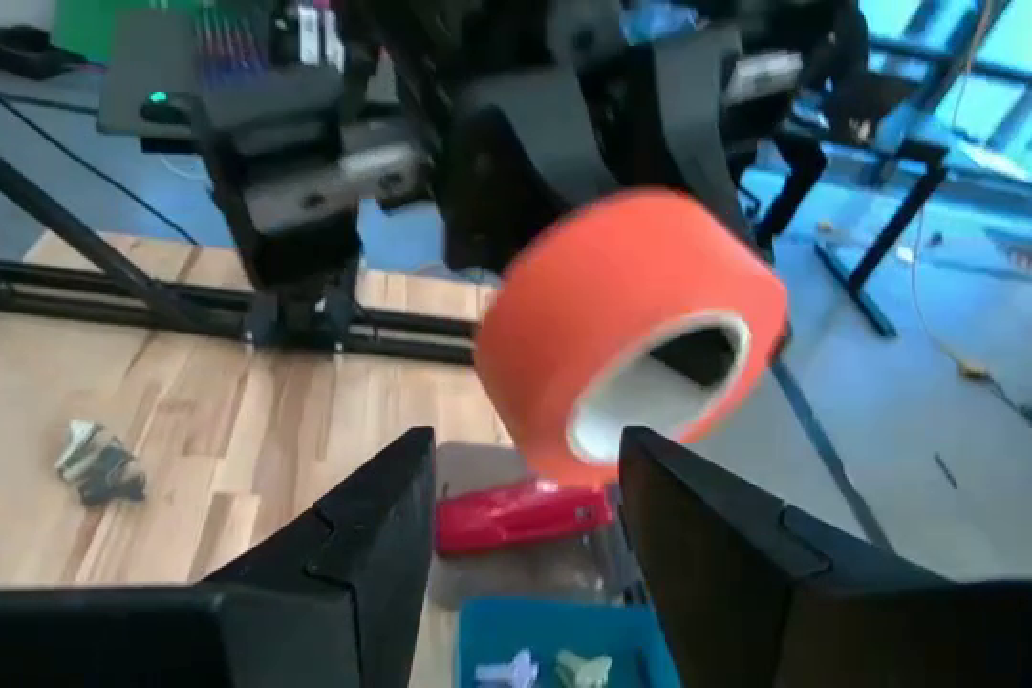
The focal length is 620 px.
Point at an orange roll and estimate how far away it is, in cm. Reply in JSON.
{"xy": [633, 276], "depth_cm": 10.9}
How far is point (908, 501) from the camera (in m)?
2.081
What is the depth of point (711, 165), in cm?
14.9
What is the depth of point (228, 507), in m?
0.594
